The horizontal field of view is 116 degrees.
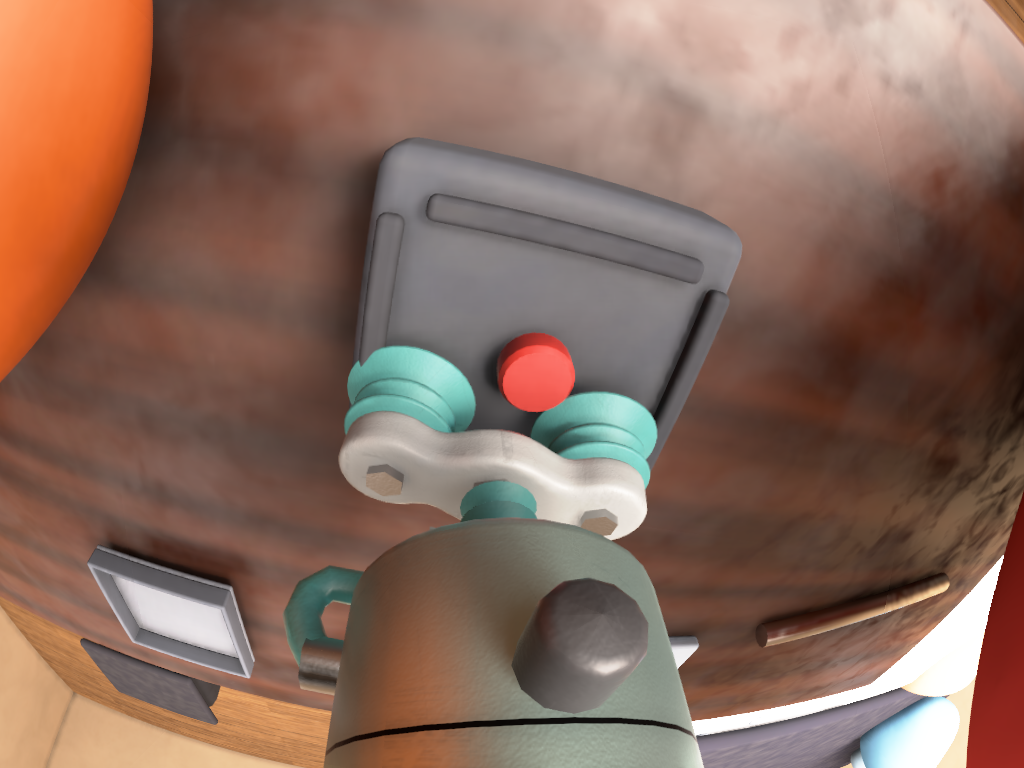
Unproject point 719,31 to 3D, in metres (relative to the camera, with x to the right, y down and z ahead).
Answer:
(0.058, -0.099, 0.109)

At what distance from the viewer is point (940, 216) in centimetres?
13.7

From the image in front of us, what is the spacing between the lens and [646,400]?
13.2 cm

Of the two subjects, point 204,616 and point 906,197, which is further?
point 204,616

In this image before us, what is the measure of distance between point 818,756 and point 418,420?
196.1 centimetres

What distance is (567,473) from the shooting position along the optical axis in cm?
10.7

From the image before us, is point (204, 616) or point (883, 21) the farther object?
point (204, 616)

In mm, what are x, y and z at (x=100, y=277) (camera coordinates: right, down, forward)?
(-145, -37, 133)

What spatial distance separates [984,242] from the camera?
142 mm

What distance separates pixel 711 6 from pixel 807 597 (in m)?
0.313

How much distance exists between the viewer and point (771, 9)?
104mm

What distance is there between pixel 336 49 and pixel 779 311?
0.160m

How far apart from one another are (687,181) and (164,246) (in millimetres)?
163

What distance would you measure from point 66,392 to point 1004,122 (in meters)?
0.406

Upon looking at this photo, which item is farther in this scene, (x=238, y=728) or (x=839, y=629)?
(x=238, y=728)

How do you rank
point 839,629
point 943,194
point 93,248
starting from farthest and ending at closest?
point 839,629
point 943,194
point 93,248

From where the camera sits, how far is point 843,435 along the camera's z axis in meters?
0.189

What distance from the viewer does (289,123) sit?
117 millimetres

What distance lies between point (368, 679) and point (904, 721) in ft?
6.225

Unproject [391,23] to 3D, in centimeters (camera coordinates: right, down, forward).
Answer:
(-3.1, -9.4, 10.6)

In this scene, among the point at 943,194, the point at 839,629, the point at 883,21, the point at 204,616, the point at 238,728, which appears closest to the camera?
the point at 883,21

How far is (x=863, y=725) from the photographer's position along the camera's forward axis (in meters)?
1.026

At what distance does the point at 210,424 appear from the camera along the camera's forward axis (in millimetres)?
168
